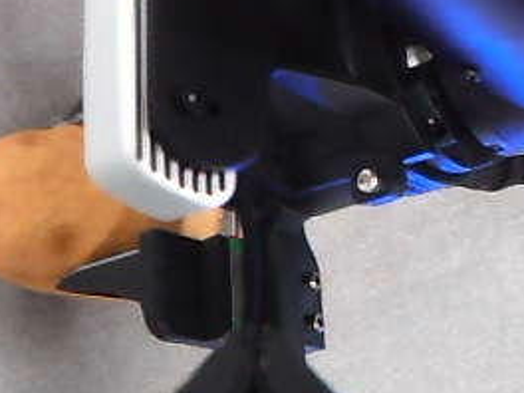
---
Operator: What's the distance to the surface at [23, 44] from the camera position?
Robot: ~37.0 centimeters
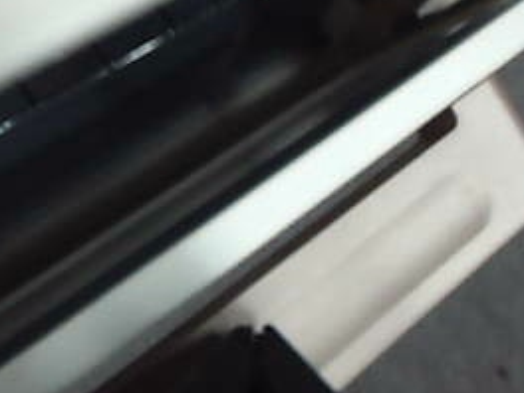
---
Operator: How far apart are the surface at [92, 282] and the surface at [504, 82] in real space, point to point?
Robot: ~30.8 centimeters
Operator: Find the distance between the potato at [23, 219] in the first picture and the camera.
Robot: ~29.7 centimeters
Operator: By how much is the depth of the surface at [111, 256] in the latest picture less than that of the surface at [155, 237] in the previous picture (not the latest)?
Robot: 10.7 centimeters
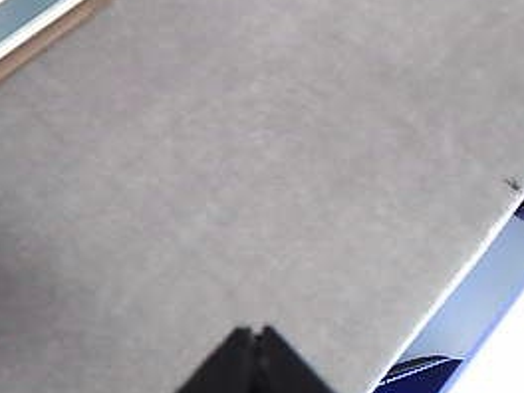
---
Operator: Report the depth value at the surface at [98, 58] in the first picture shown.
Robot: ~16.0 centimeters
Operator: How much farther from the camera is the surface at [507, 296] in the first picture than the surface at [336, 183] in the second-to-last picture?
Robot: 22.3 centimeters
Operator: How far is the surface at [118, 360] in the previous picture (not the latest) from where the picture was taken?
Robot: ~12.4 centimeters
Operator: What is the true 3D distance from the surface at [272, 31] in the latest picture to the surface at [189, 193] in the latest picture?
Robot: ~11.0 centimeters
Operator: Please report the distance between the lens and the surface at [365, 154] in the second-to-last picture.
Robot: ~14.5 centimeters
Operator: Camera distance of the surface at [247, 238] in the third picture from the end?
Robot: ~23.2 centimeters
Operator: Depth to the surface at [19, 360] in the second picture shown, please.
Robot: ~11.7 centimeters
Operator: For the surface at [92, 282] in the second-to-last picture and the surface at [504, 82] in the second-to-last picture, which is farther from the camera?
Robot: The surface at [504, 82] in the second-to-last picture
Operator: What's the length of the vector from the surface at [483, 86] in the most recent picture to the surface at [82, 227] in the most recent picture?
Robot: ~23.7 centimeters
